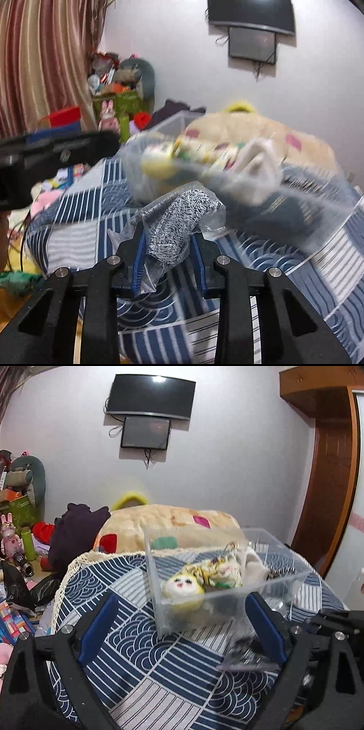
- depth of the blurred box at 199,168: 15cm
- the spot at pixel 202,100/the spot at pixel 48,269 closer to camera: the spot at pixel 48,269
- farther object (the spot at pixel 173,297 | the spot at pixel 36,97): the spot at pixel 36,97
- the spot at pixel 205,44 camera depth: 117cm
- the spot at pixel 278,185 camera range: 12cm
- the spot at pixel 75,210 range from camera: 21cm
- the blurred box at 199,168 → the spot at pixel 202,100 length: 156cm
